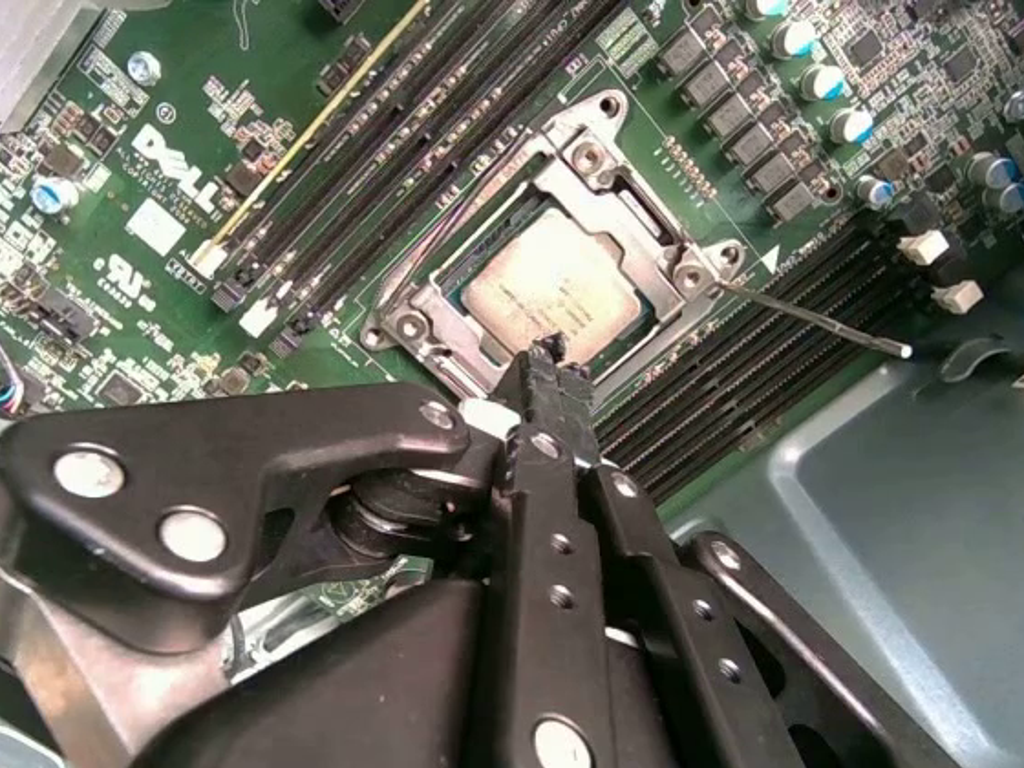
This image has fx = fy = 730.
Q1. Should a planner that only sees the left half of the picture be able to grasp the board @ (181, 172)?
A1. yes

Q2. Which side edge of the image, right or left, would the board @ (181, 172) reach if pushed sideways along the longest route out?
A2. right

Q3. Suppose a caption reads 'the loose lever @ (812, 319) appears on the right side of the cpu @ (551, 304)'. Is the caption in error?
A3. no

